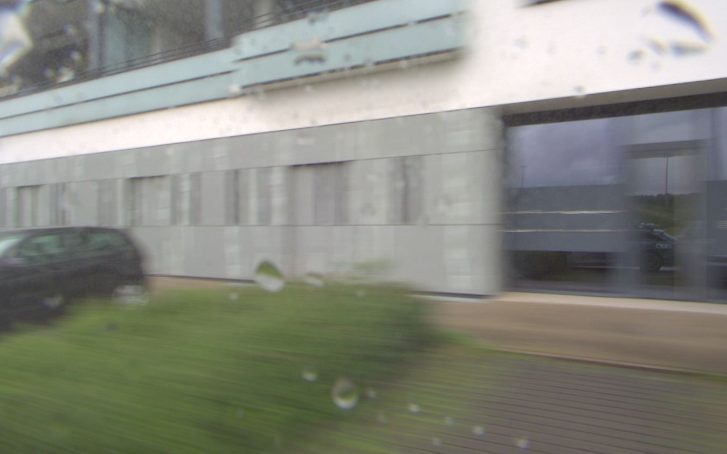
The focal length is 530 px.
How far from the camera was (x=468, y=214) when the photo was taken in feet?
31.5

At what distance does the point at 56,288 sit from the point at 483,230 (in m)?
6.88

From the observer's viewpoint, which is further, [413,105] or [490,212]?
[413,105]

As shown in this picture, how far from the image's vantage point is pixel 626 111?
946 centimetres

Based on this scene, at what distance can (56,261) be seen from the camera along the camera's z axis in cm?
761

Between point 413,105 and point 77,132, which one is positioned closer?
point 413,105

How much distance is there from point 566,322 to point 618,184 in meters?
3.07

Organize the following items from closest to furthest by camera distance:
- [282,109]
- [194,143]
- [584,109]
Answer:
1. [584,109]
2. [282,109]
3. [194,143]

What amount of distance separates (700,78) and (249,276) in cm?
892

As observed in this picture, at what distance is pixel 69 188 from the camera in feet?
48.8

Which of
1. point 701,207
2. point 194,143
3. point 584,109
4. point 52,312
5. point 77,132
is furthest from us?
point 77,132

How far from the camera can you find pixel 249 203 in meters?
11.8

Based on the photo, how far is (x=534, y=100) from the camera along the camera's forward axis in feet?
29.8

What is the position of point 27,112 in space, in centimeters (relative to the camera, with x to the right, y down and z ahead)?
(-1066, -349, 1593)

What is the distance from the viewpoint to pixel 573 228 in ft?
32.1

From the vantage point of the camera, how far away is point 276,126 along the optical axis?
1147cm

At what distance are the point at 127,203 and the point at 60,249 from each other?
21.5ft

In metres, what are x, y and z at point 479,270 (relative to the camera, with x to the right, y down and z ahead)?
(2.01, 0.72, 9.48)

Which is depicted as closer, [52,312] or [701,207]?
[52,312]

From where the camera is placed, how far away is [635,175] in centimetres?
940

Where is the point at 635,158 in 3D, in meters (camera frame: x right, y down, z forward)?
(4.58, -1.12, 9.40)

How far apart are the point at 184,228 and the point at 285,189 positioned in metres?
3.15

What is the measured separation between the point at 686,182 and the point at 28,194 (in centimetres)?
1744
